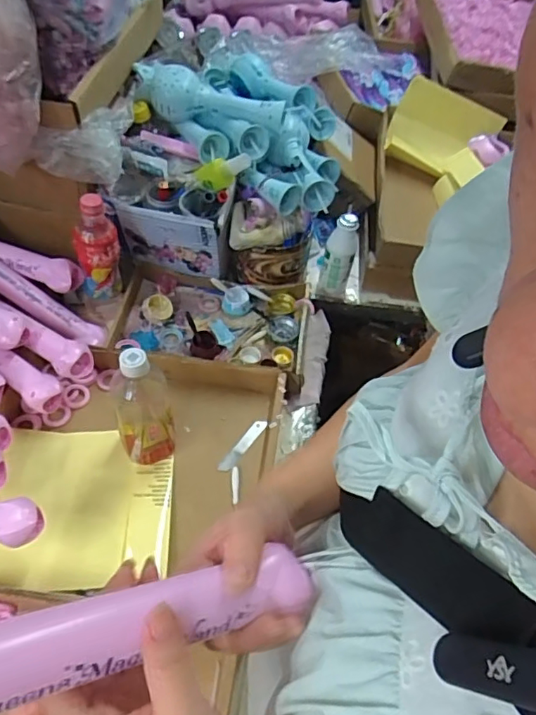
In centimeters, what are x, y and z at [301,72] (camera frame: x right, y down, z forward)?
(7.3, -61.6, 117.1)

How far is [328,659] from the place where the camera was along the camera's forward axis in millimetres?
268

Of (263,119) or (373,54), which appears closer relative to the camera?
(263,119)

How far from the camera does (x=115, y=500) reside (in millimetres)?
681

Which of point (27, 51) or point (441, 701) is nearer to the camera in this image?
point (441, 701)

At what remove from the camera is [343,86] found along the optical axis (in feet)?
3.879

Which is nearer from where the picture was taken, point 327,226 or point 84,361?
point 84,361

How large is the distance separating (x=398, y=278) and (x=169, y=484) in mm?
517

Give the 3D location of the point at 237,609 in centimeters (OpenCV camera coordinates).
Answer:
(-1.7, 14.3, 30.2)

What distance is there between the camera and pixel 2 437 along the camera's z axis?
2.164ft

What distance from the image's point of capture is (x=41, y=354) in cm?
73.4

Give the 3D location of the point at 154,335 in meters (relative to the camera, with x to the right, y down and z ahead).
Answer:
(-0.176, -0.034, 0.838)

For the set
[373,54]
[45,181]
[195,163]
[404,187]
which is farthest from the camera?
[373,54]

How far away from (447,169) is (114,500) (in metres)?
0.832

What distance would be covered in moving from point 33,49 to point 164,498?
0.556m

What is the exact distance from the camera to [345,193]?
0.988 m

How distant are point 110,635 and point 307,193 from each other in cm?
65.6

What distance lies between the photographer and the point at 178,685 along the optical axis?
0.836ft

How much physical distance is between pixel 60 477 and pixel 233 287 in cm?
39.7

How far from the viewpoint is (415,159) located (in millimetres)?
1031

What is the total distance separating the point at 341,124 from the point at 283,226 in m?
0.373

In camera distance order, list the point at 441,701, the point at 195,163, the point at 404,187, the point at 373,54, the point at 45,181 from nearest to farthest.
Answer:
the point at 441,701
the point at 45,181
the point at 195,163
the point at 404,187
the point at 373,54

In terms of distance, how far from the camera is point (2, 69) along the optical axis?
0.599 m
